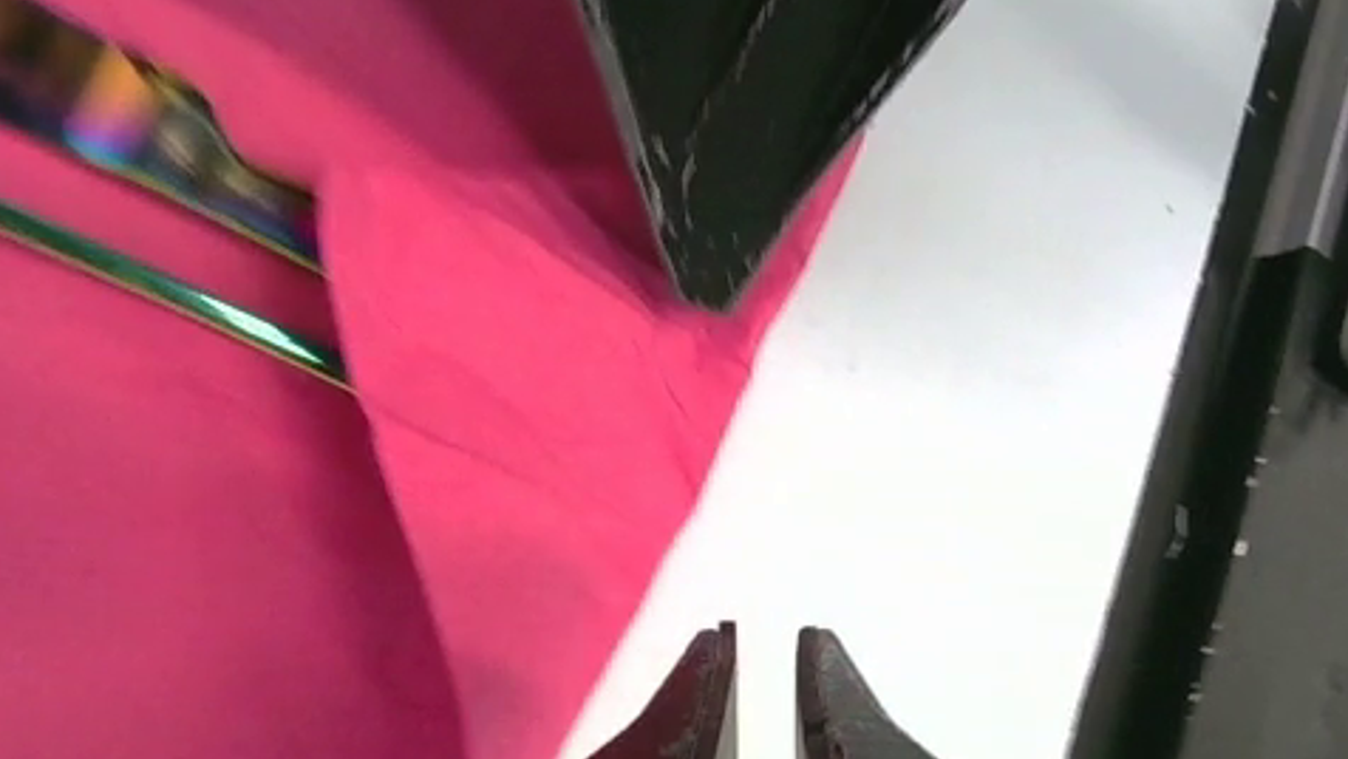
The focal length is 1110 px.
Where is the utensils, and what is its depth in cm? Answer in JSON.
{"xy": [97, 134], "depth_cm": 17.1}
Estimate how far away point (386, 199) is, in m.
0.20
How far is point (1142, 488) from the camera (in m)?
0.31
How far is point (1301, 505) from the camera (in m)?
0.34
